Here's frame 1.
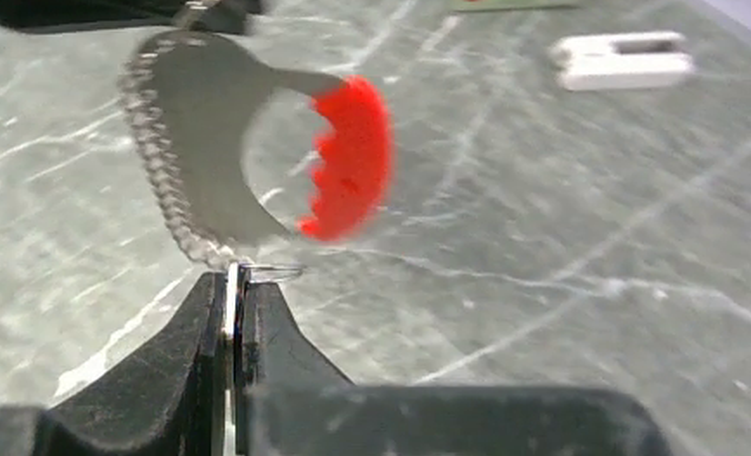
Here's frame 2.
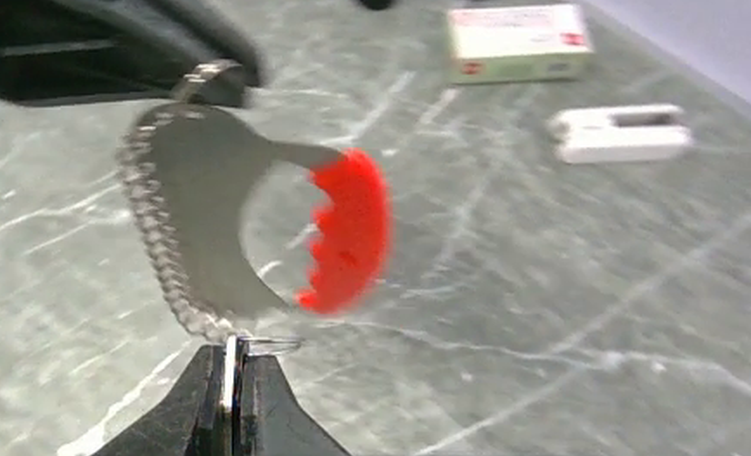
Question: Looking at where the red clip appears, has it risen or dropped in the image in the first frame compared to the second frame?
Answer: risen

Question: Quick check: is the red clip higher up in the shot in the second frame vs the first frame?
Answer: no

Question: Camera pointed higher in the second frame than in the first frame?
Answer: yes

